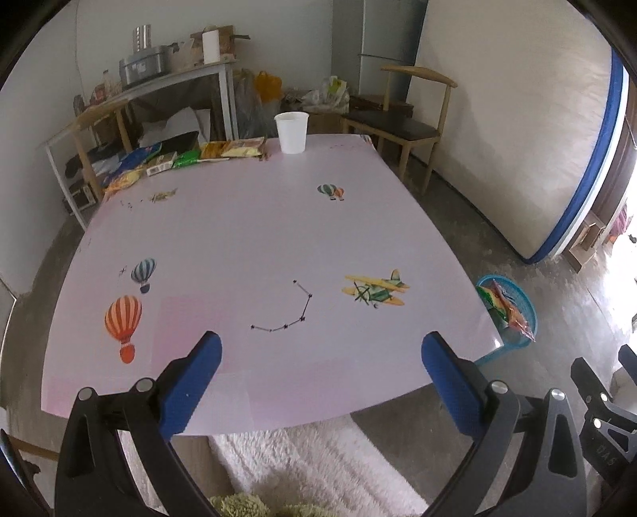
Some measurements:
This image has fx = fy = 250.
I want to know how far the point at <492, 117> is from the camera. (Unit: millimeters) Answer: 887 mm
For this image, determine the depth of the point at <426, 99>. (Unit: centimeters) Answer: 130.6 cm
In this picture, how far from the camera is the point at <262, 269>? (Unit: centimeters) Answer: 27.7 cm
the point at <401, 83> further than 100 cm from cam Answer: yes
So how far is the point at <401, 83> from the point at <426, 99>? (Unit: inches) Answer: 14.6 in
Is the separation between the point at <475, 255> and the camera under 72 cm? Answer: no
